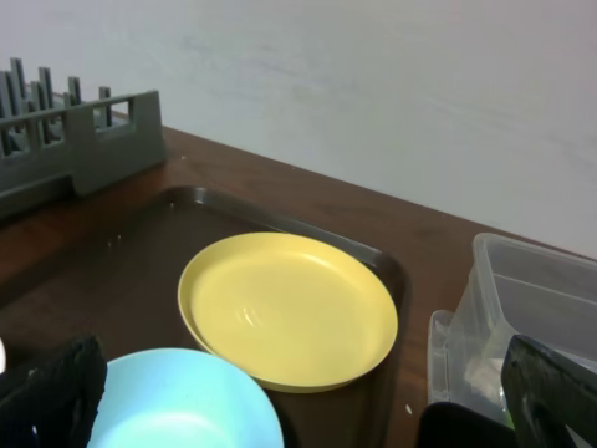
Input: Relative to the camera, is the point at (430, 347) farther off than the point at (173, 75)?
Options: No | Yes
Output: No
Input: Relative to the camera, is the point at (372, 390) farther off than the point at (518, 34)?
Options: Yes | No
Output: No
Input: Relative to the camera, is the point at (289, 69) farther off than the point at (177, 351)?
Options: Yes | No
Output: Yes
